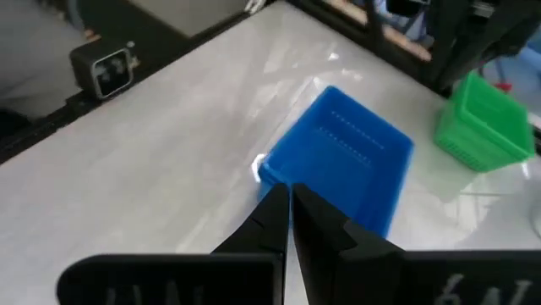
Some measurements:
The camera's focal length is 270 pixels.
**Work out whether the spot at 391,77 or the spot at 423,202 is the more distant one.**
spot at 391,77

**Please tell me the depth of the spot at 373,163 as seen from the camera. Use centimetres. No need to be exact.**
35

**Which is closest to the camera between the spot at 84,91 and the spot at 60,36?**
spot at 84,91

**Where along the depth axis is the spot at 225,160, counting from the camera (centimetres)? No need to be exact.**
30

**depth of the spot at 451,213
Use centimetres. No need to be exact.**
36

